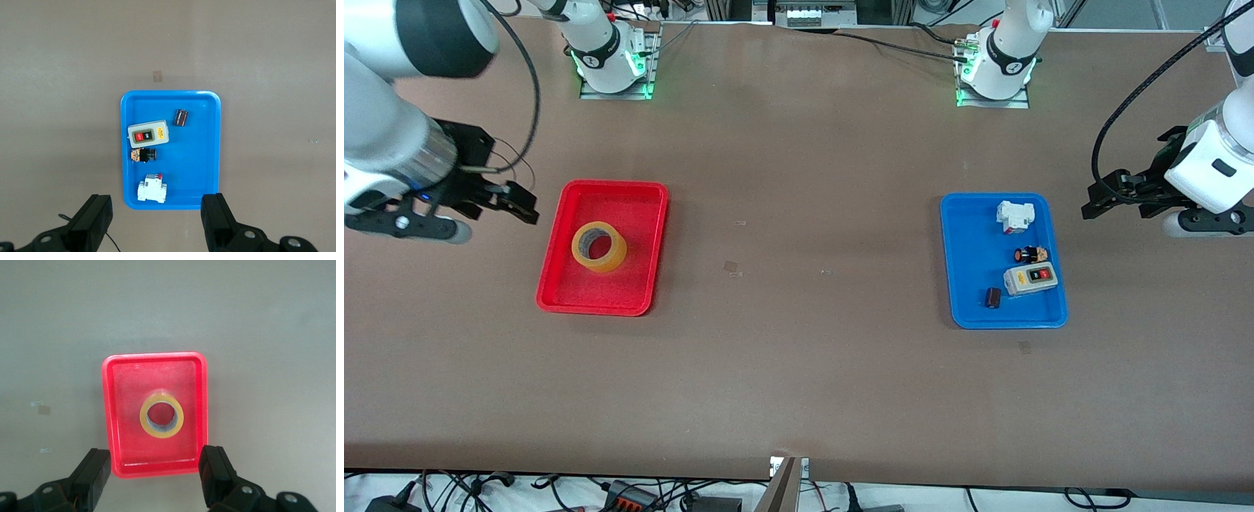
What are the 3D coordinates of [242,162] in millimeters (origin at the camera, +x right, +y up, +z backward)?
(209, -98, -582)

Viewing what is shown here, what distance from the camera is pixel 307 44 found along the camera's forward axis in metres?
0.535

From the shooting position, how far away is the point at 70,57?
54.6 centimetres

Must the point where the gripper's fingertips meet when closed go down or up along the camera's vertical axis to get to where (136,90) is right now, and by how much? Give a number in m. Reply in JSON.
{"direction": "up", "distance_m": 0.161}

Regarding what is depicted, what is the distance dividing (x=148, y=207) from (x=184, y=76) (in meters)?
0.379

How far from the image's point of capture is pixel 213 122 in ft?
1.826

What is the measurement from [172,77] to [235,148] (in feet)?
0.874

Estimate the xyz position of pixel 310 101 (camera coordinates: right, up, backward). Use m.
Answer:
(0.388, 0.074, -0.556)

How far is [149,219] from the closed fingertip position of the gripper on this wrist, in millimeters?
495

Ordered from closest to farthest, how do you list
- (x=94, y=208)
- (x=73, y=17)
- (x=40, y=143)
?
1. (x=94, y=208)
2. (x=73, y=17)
3. (x=40, y=143)

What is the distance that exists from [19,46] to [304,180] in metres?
0.879

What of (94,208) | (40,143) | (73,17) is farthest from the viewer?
(40,143)

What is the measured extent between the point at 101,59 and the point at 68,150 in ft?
0.891

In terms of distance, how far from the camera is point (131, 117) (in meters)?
0.559

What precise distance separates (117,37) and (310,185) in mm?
686

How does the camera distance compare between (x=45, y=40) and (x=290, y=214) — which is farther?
(x=290, y=214)

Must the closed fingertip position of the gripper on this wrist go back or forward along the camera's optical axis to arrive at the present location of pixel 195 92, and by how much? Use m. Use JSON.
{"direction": "forward", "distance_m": 0.368}

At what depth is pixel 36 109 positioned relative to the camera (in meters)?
0.566

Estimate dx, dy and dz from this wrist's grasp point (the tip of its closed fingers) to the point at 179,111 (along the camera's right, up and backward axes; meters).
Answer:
(0.037, 0.107, -0.377)

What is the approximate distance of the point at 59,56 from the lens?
54.5cm

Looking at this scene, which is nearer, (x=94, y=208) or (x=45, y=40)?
(x=94, y=208)

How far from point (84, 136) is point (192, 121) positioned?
310mm

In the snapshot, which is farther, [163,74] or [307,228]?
[307,228]

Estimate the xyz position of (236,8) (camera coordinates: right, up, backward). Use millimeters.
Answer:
(173, 312, -524)

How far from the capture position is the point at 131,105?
1.826ft

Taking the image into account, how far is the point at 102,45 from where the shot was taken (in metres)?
0.540

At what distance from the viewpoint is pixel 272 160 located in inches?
22.84
